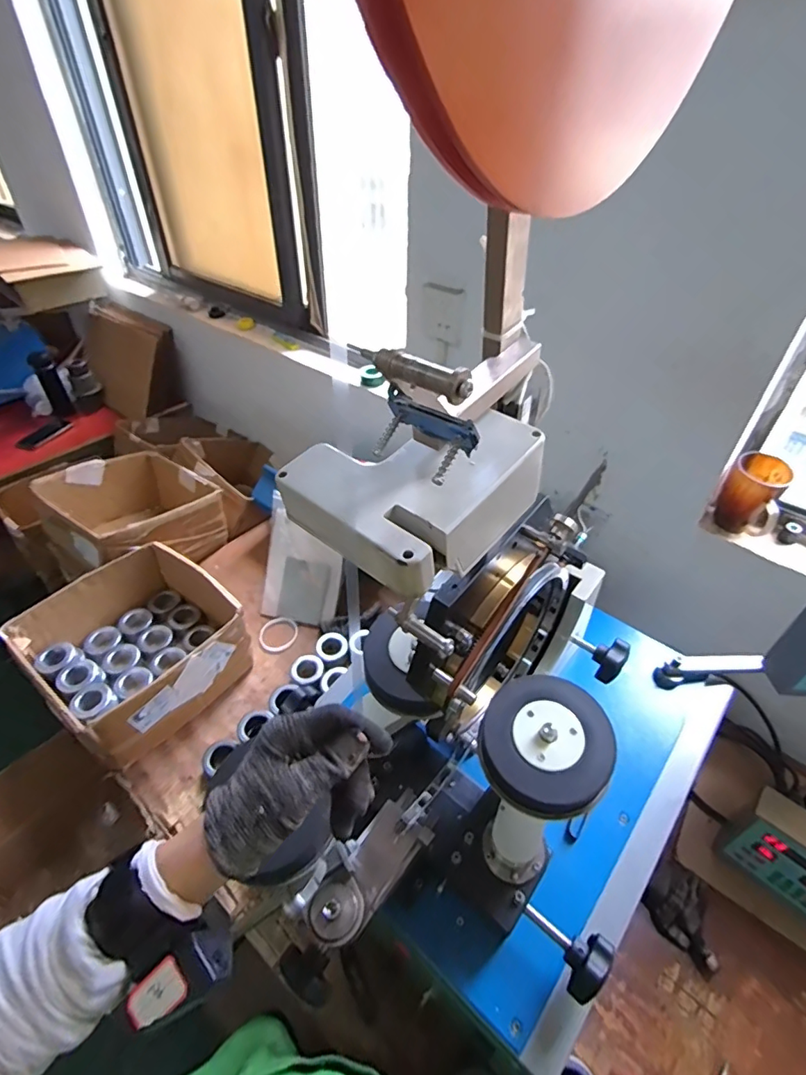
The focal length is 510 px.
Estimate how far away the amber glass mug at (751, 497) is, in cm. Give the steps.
Endpoints: (781, 459), (714, 525)
True size ≈ 15.3 cm
Size in pixels = √((781 − 714)² + (525 − 459)²) = 94 px
Distance from the camera = focal length × true size / size in pixels = 510 × 15.3 / 94 = 83.0 cm
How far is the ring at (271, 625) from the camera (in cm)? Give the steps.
Endpoints: (258, 635), (298, 635)
True size ≈ 9.0 cm
Size in pixels = 298 − 258 = 40 px
Distance from the camera = focal length × true size / size in pixels = 510 × 9.0 / 40 = 114.8 cm
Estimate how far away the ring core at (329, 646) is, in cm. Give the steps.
Endpoints: (315, 648), (348, 648)
True size ≈ 7.3 cm
Size in pixels = 348 − 315 = 33 px
Distance from the camera = focal length × true size / size in pixels = 510 × 7.3 / 33 = 112.8 cm
